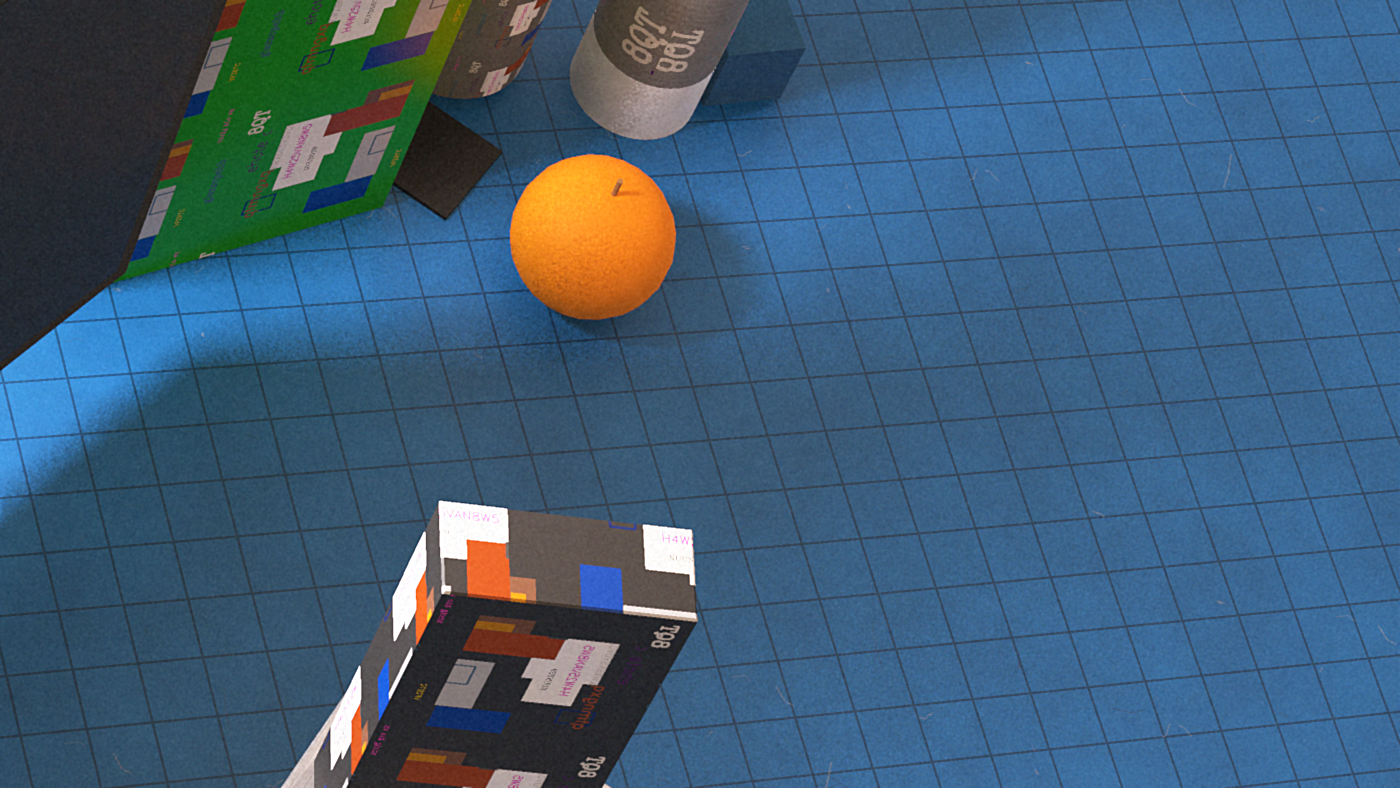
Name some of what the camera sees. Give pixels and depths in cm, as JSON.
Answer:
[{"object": "box", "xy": [514, 653], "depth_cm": 188.2}, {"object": "block", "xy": [757, 56], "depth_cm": 249.8}]

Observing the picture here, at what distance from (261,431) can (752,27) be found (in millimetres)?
316

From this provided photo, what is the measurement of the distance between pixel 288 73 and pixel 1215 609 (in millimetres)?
487

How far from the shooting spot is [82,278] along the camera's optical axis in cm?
223.7

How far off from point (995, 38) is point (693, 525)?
33.3 cm

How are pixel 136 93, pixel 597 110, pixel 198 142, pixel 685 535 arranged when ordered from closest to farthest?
1. pixel 685 535
2. pixel 136 93
3. pixel 198 142
4. pixel 597 110

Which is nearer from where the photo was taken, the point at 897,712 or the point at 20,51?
the point at 20,51

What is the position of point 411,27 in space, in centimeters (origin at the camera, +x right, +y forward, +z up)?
(-12.1, 230.8, 15.3)

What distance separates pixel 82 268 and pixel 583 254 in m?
0.25

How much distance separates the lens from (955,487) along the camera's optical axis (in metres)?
2.45

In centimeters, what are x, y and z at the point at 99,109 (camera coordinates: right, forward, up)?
(-22.8, 209.8, 10.8)

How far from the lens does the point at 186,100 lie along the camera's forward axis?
2.18 metres

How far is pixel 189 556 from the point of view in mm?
2309

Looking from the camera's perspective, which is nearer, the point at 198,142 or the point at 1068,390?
the point at 198,142

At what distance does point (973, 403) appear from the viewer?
2.47 metres

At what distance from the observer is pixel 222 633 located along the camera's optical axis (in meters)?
2.29

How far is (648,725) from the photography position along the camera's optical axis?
2.33 meters

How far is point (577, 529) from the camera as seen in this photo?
187.6 cm
